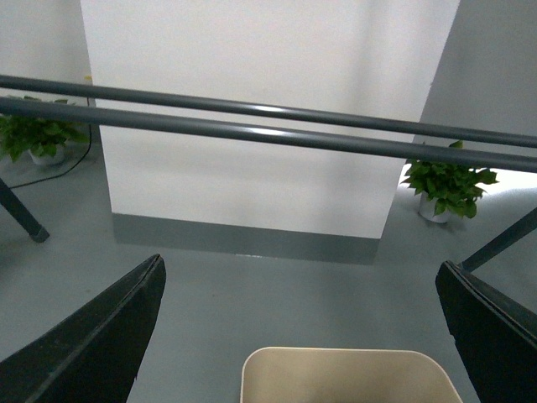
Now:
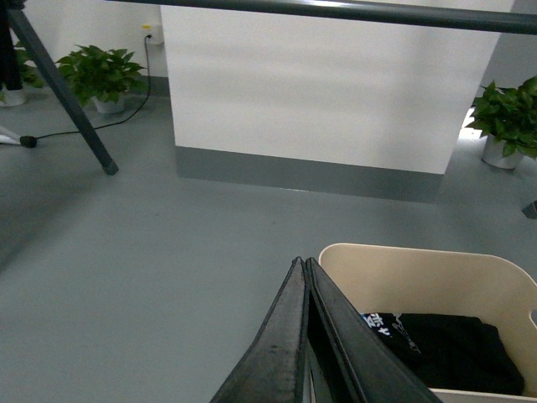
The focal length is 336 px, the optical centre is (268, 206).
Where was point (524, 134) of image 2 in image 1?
[453, 194]
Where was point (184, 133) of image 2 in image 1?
[120, 200]
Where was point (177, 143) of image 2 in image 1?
[113, 210]
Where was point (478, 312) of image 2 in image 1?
[407, 402]
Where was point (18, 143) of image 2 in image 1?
out of view
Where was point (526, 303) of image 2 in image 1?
[446, 402]
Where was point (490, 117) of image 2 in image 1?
[422, 176]
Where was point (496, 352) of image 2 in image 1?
out of view
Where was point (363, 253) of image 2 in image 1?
[291, 355]
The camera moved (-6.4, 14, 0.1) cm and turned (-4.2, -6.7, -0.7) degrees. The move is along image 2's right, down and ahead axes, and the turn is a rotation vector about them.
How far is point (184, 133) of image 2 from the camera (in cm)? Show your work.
Same point in image 1: (120, 200)
Lens distortion: small
With the camera's turn undone = (120, 200) rotated by (4.2, 6.7, 0.7) degrees = (165, 175)
Parallax in y = 175 - 133 = 42 px
Pixels from centre = 175 - 206 = -31 px
Depth = (focal length × move down - pixels from centre × move ahead) / parallax = (336 × 14 - (-31) × 0.1) / 42 = (4704 - (-3.1)) / 42 = 4707.1 / 42 = 112.1 cm
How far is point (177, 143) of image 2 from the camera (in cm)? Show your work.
Same point in image 1: (113, 210)
Lens distortion: small
With the camera's turn undone = (113, 210) rotated by (4.2, 6.7, 0.7) degrees = (158, 184)
Parallax in y = 184 - 143 = 41 px
Pixels from centre = 184 - 206 = -22 px
Depth = (focal length × move down - pixels from centre × move ahead) / parallax = (336 × 14 - (-22) × 0.1) / 41 = (4704 - (-2.2)) / 41 = 4706.2 / 41 = 114.8 cm
